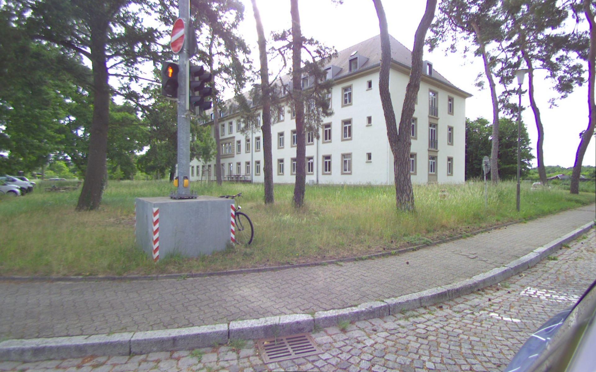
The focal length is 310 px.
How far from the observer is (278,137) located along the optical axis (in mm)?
42298

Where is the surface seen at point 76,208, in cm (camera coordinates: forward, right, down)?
(1102, -778, 91)

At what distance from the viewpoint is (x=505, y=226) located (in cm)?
939

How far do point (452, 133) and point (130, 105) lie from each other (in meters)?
36.1

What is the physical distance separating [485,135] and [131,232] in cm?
9041

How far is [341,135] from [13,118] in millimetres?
26900

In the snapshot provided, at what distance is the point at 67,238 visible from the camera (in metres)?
5.85

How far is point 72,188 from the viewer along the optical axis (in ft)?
47.7

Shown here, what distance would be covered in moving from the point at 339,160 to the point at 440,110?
12764mm

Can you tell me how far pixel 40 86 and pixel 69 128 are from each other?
3853cm

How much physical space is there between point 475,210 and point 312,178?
89.3 feet

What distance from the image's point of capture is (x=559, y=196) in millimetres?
16611

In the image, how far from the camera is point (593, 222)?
34.4 ft

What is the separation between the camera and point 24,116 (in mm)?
19979

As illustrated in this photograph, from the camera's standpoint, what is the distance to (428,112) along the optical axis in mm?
32798

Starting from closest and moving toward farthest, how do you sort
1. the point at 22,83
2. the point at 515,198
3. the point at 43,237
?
the point at 43,237 → the point at 22,83 → the point at 515,198

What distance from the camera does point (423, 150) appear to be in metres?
32.4

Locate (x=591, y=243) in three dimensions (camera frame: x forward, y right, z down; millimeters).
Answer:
(7486, 7232, 1432)

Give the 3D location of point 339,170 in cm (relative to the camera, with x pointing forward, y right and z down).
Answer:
(3353, 492, -124)

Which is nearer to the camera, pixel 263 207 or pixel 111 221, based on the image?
pixel 111 221

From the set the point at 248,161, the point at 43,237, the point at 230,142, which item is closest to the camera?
the point at 43,237

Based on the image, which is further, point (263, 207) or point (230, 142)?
point (230, 142)

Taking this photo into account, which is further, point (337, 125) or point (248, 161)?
point (248, 161)
